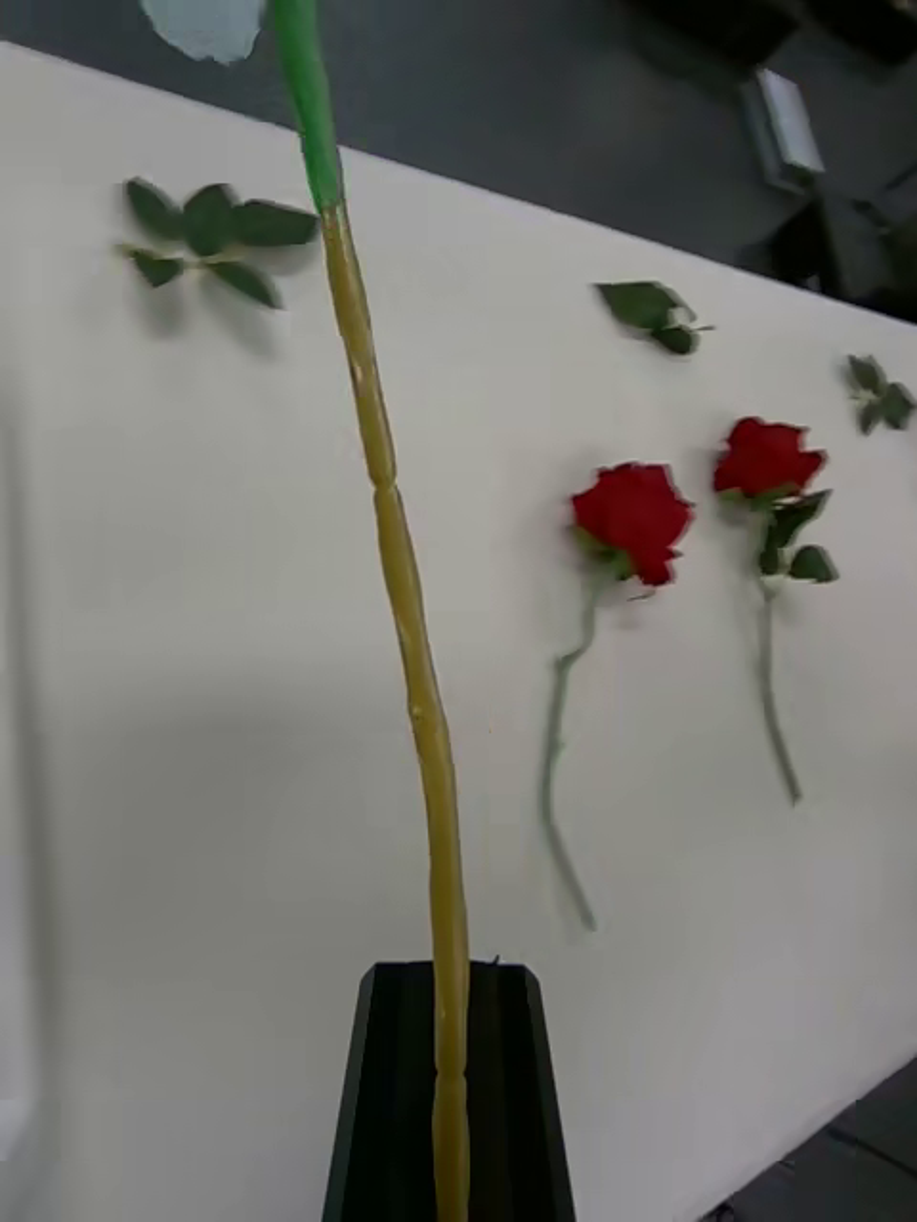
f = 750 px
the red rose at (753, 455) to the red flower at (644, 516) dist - 18 centimetres
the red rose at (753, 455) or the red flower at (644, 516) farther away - The red rose
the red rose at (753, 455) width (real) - 8 centimetres
